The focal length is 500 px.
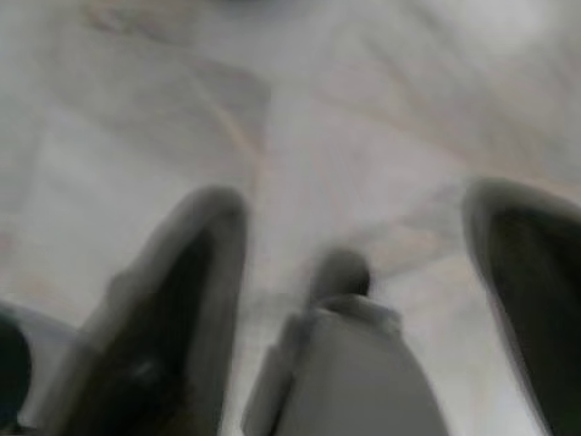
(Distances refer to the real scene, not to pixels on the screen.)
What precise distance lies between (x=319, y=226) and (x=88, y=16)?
1.602 ft

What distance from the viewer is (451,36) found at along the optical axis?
0.66 meters

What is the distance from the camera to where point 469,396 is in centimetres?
63.6

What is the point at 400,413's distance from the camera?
0.307ft

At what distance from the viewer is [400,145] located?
660 millimetres

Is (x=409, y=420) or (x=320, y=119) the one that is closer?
(x=409, y=420)

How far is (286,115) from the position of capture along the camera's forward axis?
68.1 centimetres

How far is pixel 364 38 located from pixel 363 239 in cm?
27.7

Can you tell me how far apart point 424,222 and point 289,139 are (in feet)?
0.69

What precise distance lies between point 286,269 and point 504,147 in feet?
1.09

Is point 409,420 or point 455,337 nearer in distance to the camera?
point 409,420

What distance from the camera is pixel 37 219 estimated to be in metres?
0.72

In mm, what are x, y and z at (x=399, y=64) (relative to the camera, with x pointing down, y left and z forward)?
(-211, -149, 665)

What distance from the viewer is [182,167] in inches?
27.33

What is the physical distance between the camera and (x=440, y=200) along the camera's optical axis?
2.135ft

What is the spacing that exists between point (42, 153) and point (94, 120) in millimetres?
93

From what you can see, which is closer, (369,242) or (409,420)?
(409,420)

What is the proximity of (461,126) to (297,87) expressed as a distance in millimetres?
230

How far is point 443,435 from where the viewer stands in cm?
9.6

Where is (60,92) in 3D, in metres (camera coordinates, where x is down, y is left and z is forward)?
(-0.191, 0.347, 0.755)

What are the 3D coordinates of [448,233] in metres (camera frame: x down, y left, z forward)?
(0.020, -0.207, 0.648)
